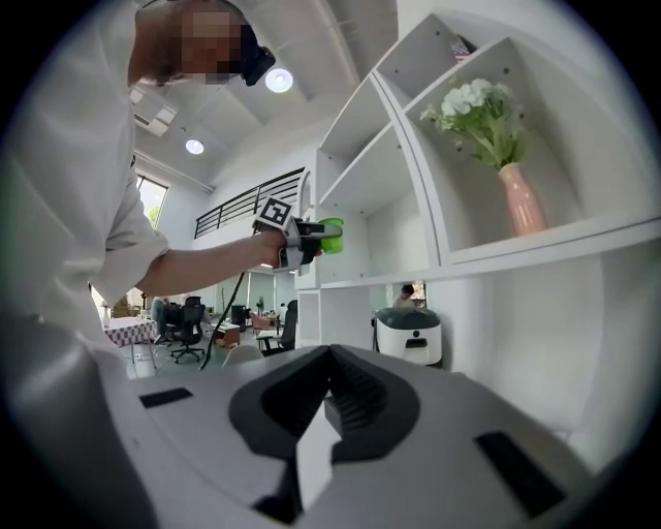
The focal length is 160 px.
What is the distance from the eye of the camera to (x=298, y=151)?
283.6 centimetres

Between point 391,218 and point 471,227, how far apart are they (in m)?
0.331

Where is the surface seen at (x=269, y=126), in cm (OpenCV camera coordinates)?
(-174.9, -387.4, 337.5)

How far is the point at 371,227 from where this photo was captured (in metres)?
0.664

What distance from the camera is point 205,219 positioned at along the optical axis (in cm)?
401.4

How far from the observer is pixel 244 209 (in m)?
3.298

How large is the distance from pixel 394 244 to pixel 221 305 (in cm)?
620.4

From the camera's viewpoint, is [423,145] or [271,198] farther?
[271,198]

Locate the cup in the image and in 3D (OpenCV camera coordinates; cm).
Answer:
[328, 237], at (-0.5, -6.1, 35.2)

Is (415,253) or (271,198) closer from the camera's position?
(271,198)

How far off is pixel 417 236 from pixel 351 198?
0.866ft

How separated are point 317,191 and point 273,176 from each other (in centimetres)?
315.5

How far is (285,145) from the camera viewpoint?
300.9 cm

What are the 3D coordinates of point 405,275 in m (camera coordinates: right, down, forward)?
(0.119, 0.018, 0.236)

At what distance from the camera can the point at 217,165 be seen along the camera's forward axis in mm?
4147

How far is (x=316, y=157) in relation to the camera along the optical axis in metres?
0.626

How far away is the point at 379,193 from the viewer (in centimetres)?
50.4

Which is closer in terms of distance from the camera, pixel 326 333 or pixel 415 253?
pixel 415 253
